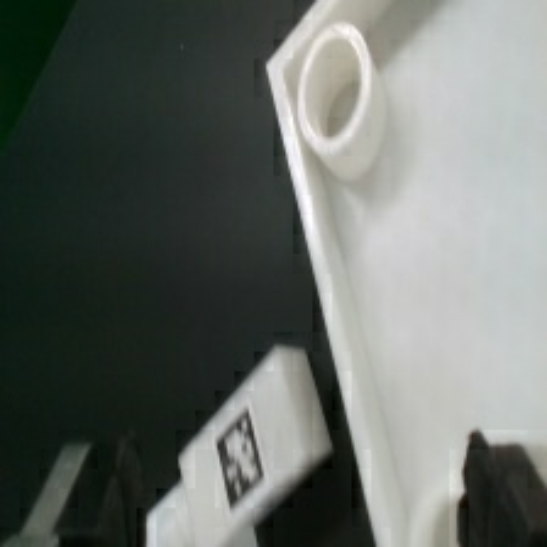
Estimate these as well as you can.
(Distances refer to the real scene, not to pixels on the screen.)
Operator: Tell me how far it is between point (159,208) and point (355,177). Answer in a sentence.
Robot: Point (159,208) and point (355,177) sit about 13.6 cm from each other.
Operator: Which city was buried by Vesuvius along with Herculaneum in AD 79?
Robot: Pompeii was buried along with Herculaneum when Vesuvius erupted in AD 79.
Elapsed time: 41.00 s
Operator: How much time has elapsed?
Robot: 41.00 s
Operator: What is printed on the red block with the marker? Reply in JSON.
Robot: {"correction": "the block is white, not red", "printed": "a black-and-white square marker"}
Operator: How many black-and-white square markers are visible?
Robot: There is one black-and-white square marker visible.
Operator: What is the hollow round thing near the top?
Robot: It is a white ring-shaped socket in the corner of a white panel.
